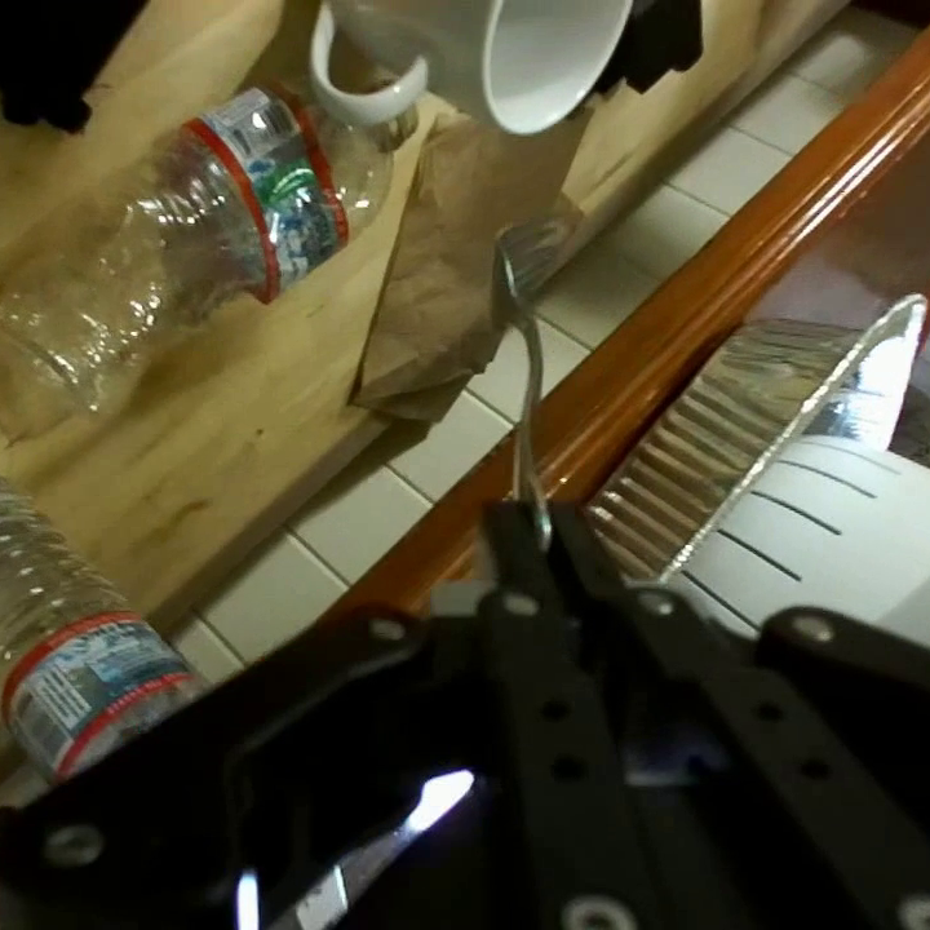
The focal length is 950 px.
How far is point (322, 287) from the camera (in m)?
0.48
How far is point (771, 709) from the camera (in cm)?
9.7
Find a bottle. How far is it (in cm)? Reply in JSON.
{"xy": [258, 189], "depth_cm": 35.0}
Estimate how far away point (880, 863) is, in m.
0.07
